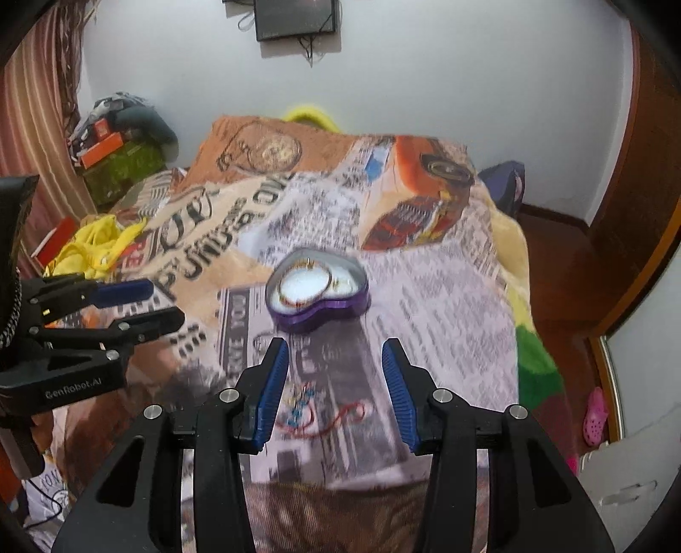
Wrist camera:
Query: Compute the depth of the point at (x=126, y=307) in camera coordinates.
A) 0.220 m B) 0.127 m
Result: A) 0.220 m
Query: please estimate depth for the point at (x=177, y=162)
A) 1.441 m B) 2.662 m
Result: A) 1.441 m
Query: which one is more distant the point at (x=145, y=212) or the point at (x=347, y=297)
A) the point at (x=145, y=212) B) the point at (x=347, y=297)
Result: A) the point at (x=145, y=212)
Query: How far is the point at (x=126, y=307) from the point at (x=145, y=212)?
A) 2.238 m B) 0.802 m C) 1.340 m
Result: B) 0.802 m
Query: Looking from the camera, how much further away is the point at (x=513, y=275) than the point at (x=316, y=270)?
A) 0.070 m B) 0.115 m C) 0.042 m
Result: B) 0.115 m
